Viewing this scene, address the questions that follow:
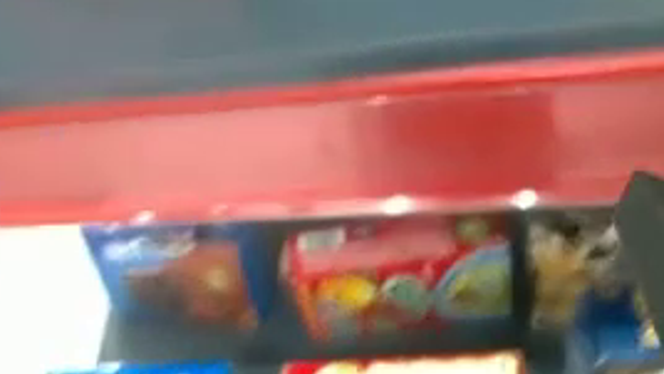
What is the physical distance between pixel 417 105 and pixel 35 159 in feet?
0.379

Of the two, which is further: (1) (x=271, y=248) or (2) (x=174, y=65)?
(1) (x=271, y=248)

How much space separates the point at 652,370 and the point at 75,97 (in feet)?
1.105

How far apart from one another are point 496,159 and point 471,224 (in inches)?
13.34

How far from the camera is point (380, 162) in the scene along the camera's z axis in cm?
22.8

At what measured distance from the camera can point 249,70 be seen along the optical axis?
223 millimetres

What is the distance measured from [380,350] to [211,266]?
0.140 meters

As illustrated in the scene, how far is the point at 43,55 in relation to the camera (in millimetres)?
242

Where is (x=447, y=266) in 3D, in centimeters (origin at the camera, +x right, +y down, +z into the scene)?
(7.6, 5.4, 55.9)

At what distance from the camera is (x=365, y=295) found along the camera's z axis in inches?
22.86

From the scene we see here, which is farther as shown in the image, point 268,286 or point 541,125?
point 268,286

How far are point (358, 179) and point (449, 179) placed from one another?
2.5 cm

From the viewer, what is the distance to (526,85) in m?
0.211

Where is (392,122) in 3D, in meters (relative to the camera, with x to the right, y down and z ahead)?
(0.015, -0.017, 0.221)

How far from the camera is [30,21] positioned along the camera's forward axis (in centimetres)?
25.4

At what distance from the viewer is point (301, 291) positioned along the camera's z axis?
576 millimetres

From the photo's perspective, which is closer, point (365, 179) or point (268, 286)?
point (365, 179)

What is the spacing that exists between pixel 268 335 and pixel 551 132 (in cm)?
43.7

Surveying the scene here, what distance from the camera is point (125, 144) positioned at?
23.4cm

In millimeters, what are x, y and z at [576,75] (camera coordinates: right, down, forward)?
(59, -27, 209)

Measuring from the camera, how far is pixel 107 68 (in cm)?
23.2
